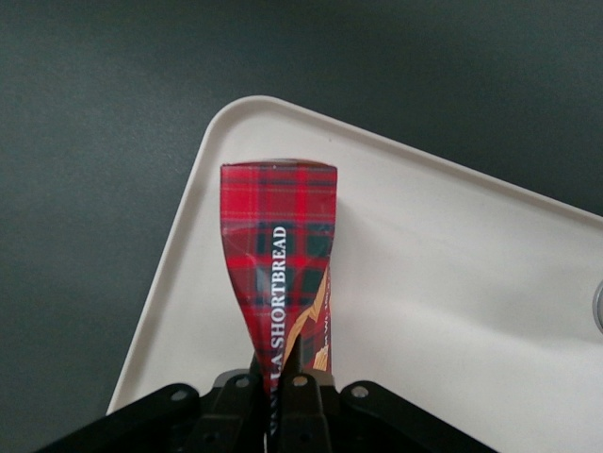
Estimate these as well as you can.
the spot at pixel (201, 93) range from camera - 22.9 centimeters.
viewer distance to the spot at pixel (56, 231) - 21.8 centimeters.
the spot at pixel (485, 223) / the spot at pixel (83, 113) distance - 26.4 centimeters.
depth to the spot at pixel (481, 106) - 24.4 centimeters.
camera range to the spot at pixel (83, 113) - 22.2 centimeters.
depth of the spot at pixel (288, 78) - 23.4 centimeters.
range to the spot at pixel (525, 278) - 24.2 centimeters.
